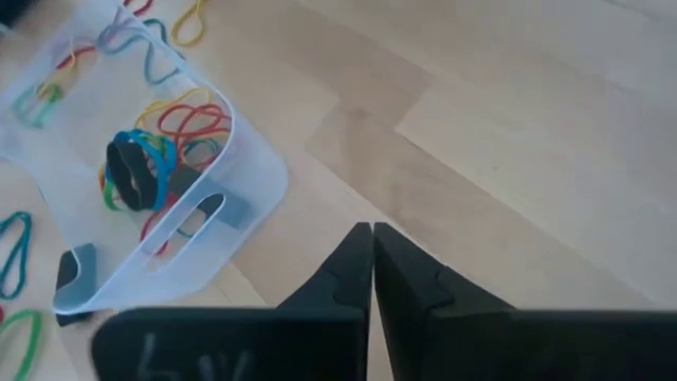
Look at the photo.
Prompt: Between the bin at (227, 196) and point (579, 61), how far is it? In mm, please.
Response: 224

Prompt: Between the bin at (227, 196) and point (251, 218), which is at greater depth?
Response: point (251, 218)

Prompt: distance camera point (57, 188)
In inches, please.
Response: 12.7

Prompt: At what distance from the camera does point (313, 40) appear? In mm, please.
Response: 279

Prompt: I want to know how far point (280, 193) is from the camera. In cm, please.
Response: 24.2

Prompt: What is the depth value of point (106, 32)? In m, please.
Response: 0.379

